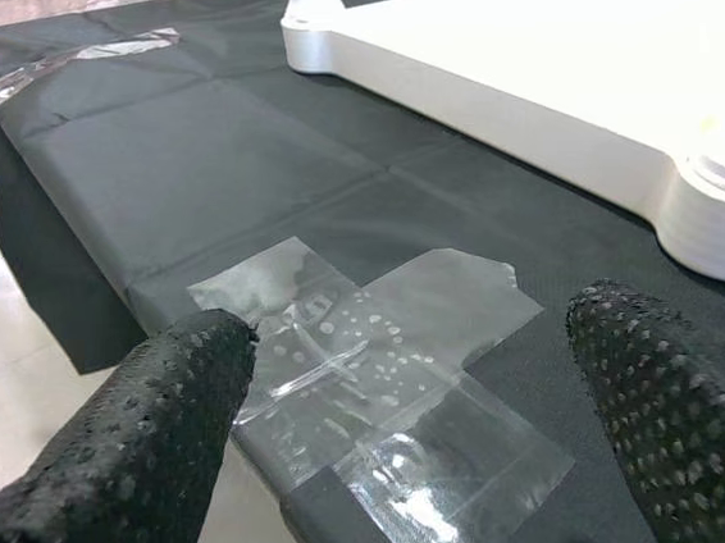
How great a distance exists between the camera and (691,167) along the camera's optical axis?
19.5cm

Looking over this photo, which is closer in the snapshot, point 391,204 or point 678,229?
point 678,229

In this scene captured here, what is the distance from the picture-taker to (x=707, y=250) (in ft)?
0.61

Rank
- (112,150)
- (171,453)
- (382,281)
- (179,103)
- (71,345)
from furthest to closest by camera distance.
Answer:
(71,345) → (179,103) → (112,150) → (382,281) → (171,453)

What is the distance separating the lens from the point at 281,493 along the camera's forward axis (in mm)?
131

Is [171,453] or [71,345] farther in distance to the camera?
[71,345]

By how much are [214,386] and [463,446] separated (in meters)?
0.08

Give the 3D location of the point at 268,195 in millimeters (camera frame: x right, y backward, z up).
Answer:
(-43, -241, 35)

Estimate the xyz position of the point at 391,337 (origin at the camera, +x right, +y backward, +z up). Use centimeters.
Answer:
(0.9, -16.8, -2.1)

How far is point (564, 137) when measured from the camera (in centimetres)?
24.7

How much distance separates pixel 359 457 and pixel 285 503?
22mm

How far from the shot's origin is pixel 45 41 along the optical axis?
1.589ft

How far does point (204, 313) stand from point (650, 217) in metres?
0.20

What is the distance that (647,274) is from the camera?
18.9cm

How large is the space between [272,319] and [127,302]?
0.188 feet

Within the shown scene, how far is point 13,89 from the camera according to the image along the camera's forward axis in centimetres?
38.0

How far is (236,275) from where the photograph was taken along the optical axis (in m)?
0.20
